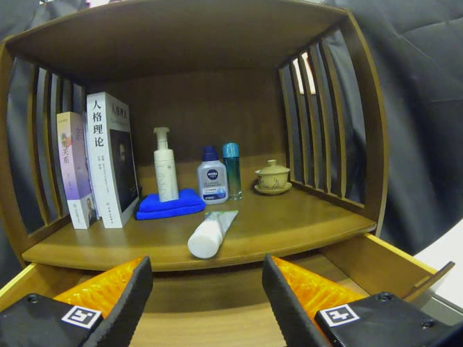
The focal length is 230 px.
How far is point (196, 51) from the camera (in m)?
0.422
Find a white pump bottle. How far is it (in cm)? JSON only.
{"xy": [164, 155], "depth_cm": 46.2}
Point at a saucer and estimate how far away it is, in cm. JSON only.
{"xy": [287, 187], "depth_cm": 49.6}
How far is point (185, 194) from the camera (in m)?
0.492
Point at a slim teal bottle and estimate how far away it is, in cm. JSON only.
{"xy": [231, 148], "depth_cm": 48.1}
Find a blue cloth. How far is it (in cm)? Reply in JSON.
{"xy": [154, 209], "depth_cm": 40.6}
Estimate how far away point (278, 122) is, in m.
0.594
